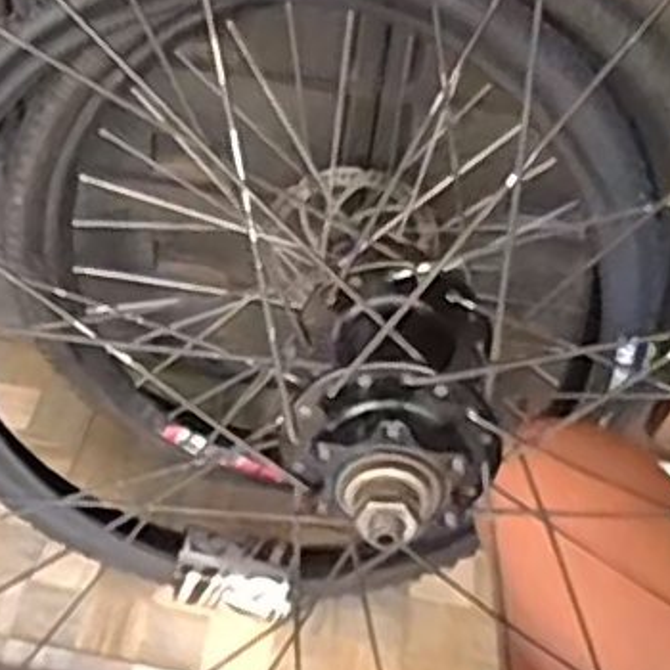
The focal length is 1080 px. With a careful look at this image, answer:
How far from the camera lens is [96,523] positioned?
1.11 meters

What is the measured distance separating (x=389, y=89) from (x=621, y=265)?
26.7cm

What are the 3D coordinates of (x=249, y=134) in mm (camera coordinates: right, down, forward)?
(-83, -194, 1044)

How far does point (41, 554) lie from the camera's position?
1180mm

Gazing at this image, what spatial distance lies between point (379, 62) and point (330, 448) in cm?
75.7

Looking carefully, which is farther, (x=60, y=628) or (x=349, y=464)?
(x=60, y=628)

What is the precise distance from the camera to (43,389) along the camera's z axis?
4.350 ft

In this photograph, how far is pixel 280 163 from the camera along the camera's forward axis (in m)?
1.05

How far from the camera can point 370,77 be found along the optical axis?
40.41 inches

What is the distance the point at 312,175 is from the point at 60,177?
242mm

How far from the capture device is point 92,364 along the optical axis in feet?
3.81

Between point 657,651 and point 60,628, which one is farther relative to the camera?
point 60,628

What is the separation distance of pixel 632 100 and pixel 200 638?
66.7 cm

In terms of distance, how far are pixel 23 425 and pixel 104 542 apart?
0.25 meters

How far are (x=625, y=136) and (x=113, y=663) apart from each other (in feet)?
2.33

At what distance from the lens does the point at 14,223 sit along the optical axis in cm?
101.6

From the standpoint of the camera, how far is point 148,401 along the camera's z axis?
3.919 feet

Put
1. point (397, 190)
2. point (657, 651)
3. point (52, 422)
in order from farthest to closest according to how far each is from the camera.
point (52, 422) → point (397, 190) → point (657, 651)

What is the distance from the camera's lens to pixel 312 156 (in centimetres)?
105.8

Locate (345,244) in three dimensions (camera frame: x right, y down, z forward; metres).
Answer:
(0.009, -0.091, 1.087)

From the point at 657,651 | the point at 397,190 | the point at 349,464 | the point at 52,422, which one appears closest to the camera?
the point at 349,464

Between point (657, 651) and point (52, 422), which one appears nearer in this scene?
point (657, 651)

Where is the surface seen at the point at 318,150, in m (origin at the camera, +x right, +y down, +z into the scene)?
(-0.017, -0.179, 1.054)
